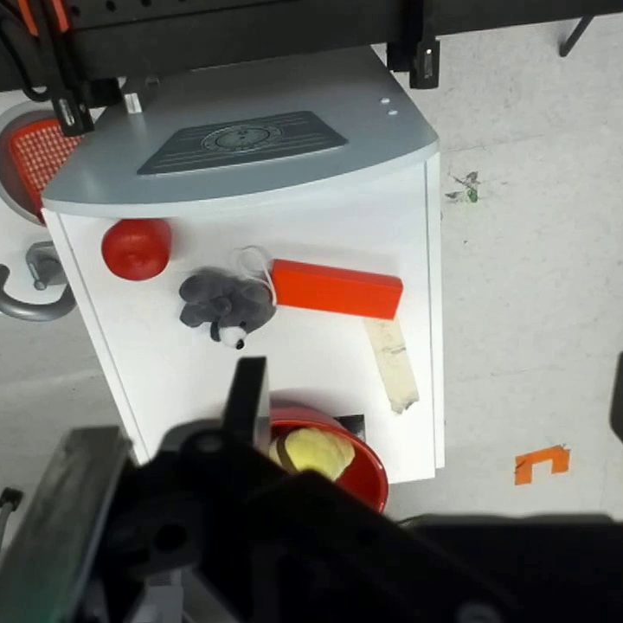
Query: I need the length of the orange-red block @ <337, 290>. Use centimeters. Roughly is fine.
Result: 9 cm
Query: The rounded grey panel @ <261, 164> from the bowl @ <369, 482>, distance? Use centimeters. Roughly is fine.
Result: 26 cm
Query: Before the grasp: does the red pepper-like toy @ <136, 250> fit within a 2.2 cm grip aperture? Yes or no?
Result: no
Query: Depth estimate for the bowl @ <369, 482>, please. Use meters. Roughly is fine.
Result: 0.49 m
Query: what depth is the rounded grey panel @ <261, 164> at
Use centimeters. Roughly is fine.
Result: 40 cm
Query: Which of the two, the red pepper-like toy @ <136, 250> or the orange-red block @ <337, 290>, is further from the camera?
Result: the orange-red block
